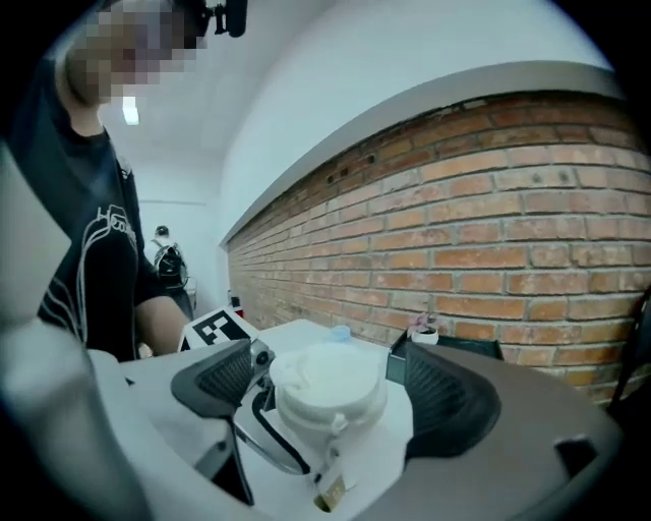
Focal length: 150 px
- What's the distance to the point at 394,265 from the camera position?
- Approximately 42.5cm.
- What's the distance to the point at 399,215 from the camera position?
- Approximately 40.7cm.
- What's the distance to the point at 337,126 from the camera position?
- Approximately 36.8cm.
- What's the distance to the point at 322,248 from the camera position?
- Approximately 64.0cm.
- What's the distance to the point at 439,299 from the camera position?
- Approximately 33.5cm.
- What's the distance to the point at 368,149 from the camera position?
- Approximately 45.0cm.
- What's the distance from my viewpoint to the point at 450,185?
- Approximately 29.9cm.
